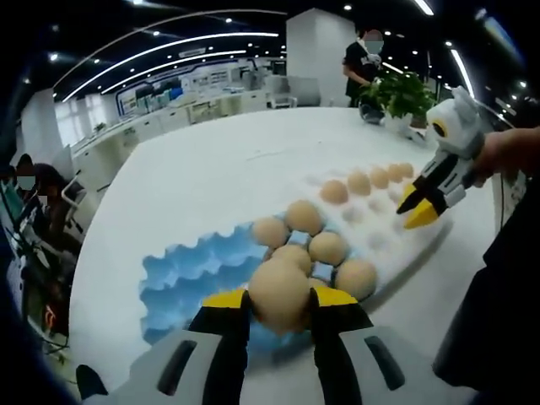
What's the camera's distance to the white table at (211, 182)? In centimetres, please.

~35.9 cm

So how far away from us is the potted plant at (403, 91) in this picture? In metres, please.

~0.514 m

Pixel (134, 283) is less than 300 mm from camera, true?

yes

